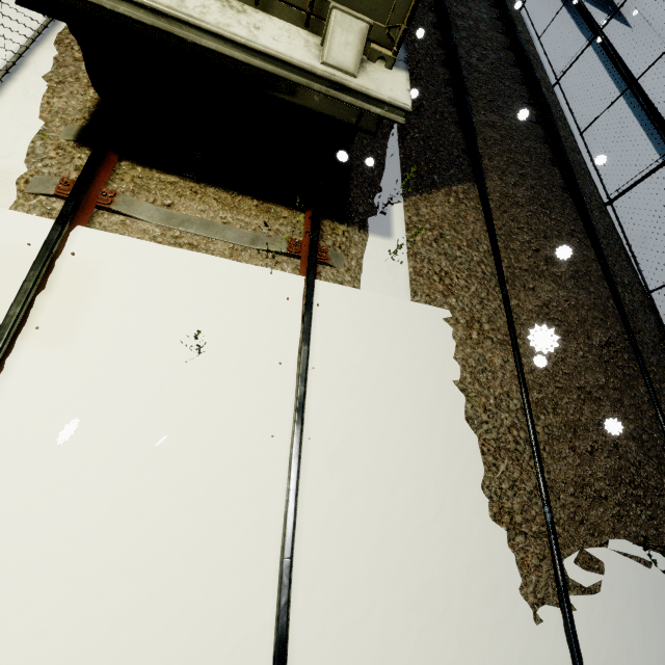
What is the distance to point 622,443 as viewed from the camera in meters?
3.75

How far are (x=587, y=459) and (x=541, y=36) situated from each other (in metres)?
12.2

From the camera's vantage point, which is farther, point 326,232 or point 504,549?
point 326,232

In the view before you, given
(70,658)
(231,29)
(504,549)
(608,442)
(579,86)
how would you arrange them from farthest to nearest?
(579,86) → (608,442) → (504,549) → (231,29) → (70,658)

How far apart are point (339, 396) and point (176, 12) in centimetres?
293

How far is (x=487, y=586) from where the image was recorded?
2686 mm

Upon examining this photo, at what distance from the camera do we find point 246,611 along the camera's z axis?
7.00ft

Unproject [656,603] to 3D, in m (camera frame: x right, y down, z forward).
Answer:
(3.01, 2.52, 3.09)

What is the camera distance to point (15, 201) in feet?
9.51

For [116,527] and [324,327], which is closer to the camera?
[116,527]

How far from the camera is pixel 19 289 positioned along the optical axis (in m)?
2.38

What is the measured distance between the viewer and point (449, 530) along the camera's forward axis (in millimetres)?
2756

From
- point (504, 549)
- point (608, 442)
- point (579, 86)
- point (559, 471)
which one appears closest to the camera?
point (504, 549)

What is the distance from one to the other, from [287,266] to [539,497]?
10.9ft

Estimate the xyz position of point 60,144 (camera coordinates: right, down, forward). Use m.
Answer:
(-2.63, -1.82, 3.22)

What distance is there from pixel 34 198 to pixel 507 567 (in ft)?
17.0

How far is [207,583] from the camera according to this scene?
7.02 ft

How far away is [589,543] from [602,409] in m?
1.49

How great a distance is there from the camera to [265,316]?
10.00 ft

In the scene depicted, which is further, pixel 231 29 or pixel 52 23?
pixel 52 23

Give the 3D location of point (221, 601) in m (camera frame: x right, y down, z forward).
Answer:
(-0.70, 1.71, 2.12)

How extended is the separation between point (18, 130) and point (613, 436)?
6931mm

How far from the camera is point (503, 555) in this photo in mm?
2816
